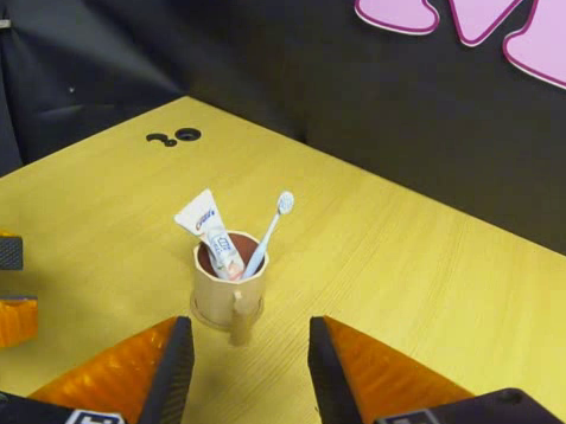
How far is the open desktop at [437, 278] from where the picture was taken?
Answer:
Maybe 50 centimetres.
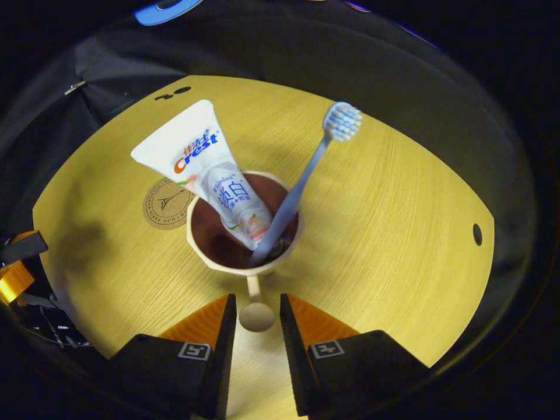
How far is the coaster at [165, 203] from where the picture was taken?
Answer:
Maybe 21 centimetres.
